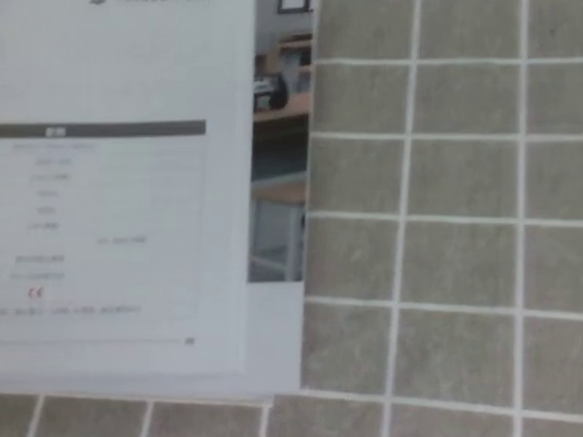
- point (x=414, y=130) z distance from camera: 16.1 inches
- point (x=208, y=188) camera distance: 15.7 inches
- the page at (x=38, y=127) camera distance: 16.5 inches
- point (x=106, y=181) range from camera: 15.9 inches
